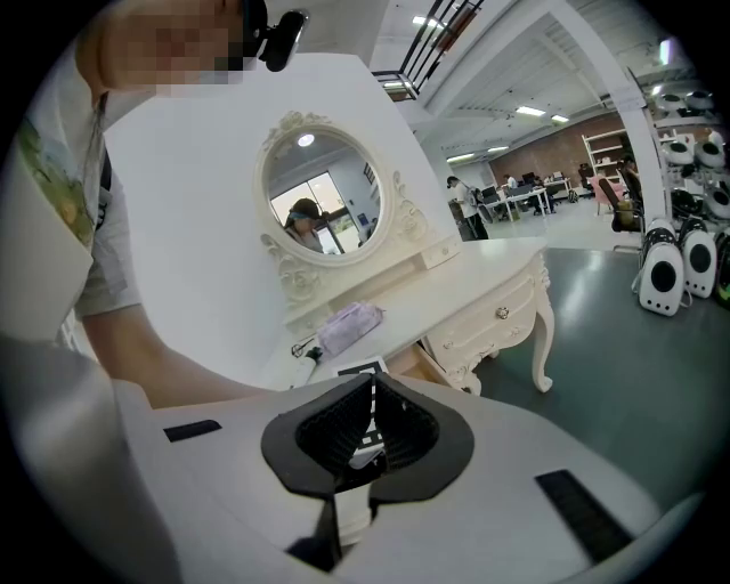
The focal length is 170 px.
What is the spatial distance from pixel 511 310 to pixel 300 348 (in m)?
0.61

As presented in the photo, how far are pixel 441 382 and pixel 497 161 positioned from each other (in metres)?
7.39

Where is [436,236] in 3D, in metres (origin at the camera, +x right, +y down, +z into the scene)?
(0.296, -0.241, 0.726)

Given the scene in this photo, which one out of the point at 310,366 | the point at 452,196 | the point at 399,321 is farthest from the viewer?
the point at 452,196

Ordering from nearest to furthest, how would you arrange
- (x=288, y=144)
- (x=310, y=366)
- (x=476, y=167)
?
(x=310, y=366) < (x=288, y=144) < (x=476, y=167)

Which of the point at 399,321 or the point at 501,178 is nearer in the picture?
the point at 399,321

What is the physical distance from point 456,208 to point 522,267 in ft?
12.72

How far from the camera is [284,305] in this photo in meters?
0.67

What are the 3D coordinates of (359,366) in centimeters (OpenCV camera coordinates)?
(-1.2, 9.2, 19.7)

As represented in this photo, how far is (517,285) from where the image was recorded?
1.175 feet

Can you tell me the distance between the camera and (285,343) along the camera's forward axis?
0.60 metres

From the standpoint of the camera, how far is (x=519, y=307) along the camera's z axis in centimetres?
37.4

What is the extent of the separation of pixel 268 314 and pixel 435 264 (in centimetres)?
69.6

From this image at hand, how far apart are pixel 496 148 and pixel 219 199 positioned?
6.98 meters

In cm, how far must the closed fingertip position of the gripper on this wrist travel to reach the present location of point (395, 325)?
29.9

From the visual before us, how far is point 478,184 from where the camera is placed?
444.8 centimetres

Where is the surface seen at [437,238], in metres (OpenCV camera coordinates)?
(0.255, -0.196, 0.615)

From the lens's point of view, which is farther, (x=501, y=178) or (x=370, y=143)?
(x=501, y=178)

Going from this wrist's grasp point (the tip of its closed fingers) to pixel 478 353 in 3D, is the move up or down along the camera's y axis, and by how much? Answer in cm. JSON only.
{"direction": "down", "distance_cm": 11.1}

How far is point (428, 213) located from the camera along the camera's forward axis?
2.337 feet

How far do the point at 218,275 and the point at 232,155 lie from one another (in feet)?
1.71

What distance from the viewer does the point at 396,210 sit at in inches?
26.68

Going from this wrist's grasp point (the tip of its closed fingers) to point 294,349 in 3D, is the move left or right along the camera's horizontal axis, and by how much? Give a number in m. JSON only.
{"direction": "left", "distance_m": 0.233}

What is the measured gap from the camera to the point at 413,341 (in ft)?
1.11

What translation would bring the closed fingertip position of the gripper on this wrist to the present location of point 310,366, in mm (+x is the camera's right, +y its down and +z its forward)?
(-124, 116, 246)

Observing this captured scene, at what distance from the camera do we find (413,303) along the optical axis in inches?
17.86

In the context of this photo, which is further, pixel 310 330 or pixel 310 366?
pixel 310 330
